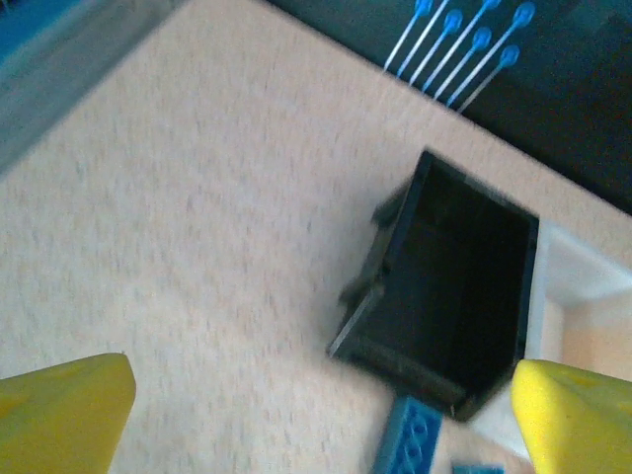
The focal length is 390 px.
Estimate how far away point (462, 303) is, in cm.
35.4
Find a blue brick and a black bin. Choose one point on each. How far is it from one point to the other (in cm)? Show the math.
Blue brick: pixel (410, 439), depth ≈ 27.5 cm
Black bin: pixel (454, 286), depth ≈ 36.5 cm
Offset in the image plane ≈ 11.7 cm
Depth offset = 36.5 − 27.5 = 9.0 cm
Total distance = √(offset in the image plane² + depth offset²) = √(11.7² + 9.0²) = 14.8 cm
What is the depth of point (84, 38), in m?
0.378
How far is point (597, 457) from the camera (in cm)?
6.6
